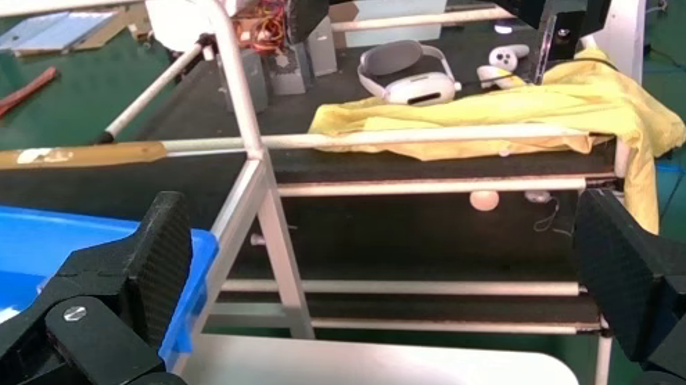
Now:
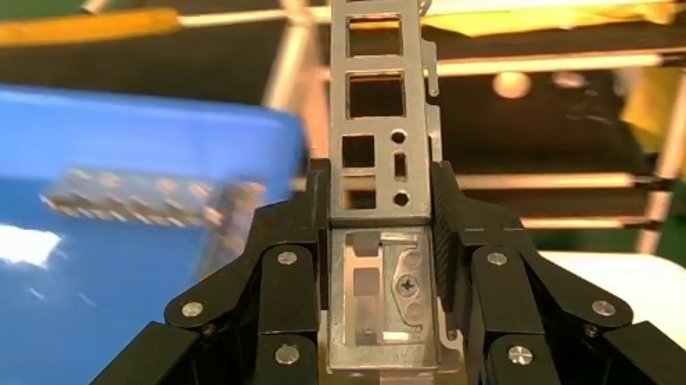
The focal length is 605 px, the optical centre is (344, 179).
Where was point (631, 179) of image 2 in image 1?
[578, 288]
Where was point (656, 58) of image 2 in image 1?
[583, 182]
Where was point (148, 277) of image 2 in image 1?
hidden
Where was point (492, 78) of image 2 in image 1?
[467, 194]
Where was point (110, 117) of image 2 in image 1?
[87, 232]
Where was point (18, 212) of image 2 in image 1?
[18, 298]
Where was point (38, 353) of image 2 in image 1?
out of view
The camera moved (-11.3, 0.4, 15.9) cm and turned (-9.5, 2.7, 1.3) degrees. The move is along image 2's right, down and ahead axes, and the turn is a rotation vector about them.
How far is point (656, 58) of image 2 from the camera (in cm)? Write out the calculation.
Match in image 1: (583, 182)
Lens distortion: small
Without the rotation = (583, 182) rotated by (9.5, -2.7, -1.3) degrees = (552, 77)
Disparity in x = 552 − 656 = -104 px
Pixels from centre = 552 − 344 = 208 px
Depth = (focal length × move right − pixels from centre × move ahead) ÷ disparity = (605 × (-11.3) − 208 × 15.9) ÷ (-104) = (-6836.5 − 3307.2) ÷ (-104) = -10143.7 ÷ (-104) = 97.5 cm
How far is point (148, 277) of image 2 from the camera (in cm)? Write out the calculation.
Match in image 1: hidden, so can't triangulate
Depth ≈ 36.6 cm
